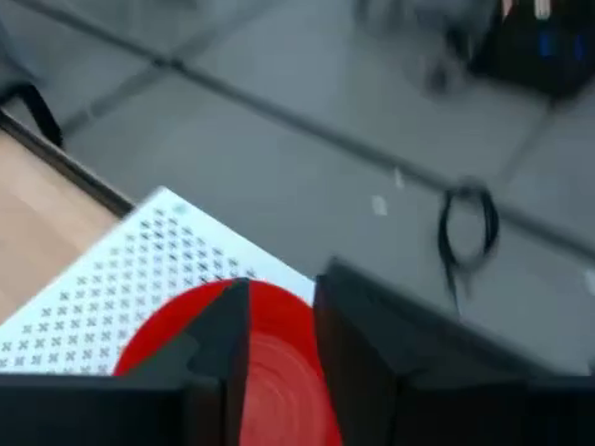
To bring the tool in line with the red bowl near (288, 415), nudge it right.
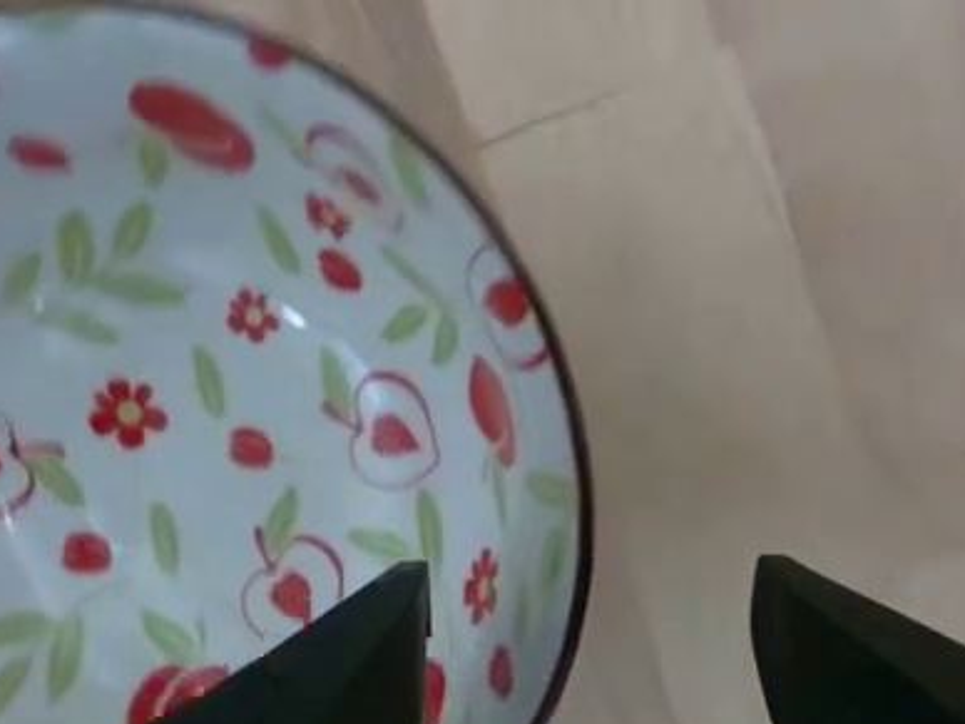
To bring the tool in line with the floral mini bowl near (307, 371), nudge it left.
